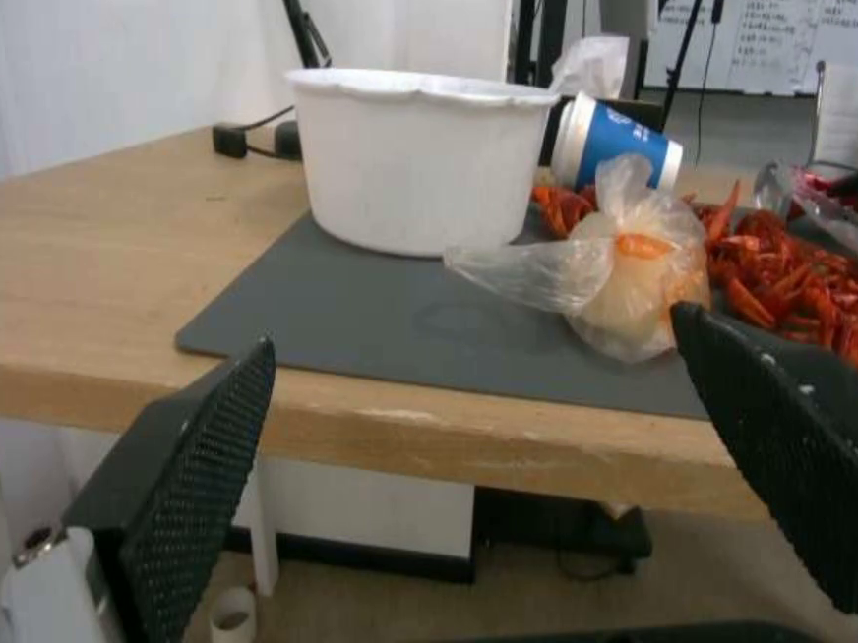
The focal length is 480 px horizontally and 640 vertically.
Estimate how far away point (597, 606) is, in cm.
107.4
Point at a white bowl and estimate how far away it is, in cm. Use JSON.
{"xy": [421, 162], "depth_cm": 32.8}
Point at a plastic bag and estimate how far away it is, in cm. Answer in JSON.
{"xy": [632, 258], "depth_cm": 24.4}
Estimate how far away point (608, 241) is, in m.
0.25
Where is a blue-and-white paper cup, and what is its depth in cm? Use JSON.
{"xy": [595, 133], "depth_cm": 50.0}
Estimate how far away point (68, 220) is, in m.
0.40
